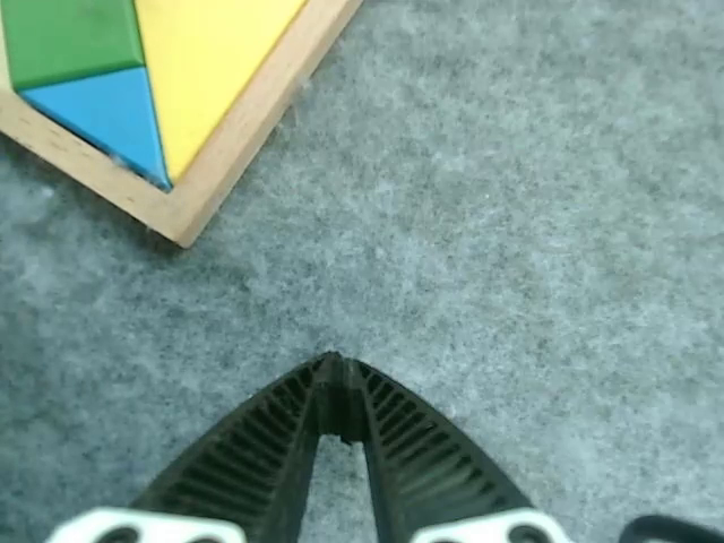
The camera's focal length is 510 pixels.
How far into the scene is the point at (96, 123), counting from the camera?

That's 131 millimeters.

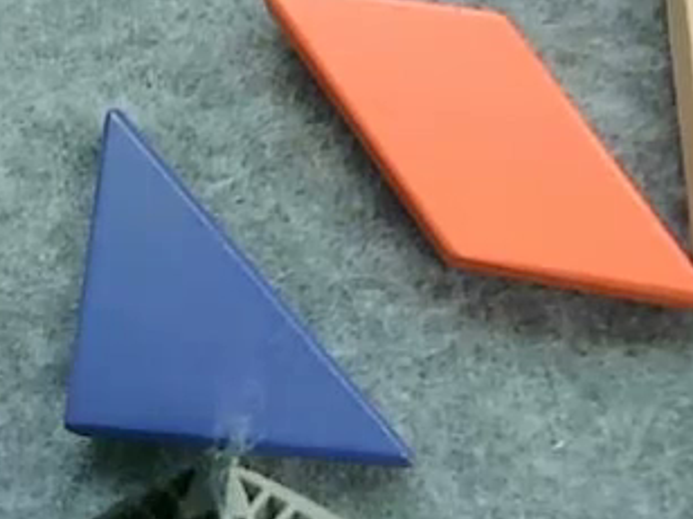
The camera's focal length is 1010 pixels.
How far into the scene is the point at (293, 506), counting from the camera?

That's 115 millimeters.

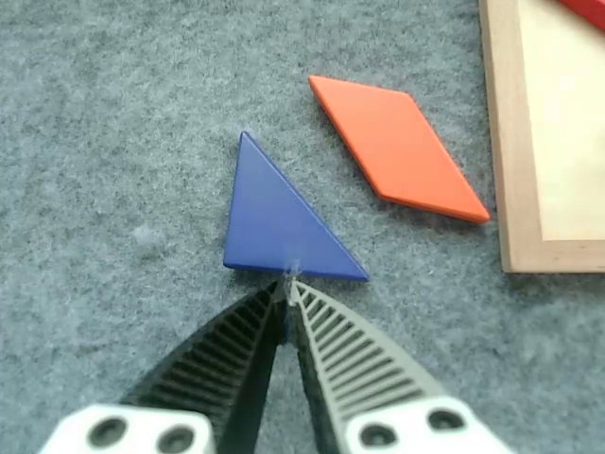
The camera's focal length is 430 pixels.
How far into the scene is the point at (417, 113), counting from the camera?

That's 135 millimeters.

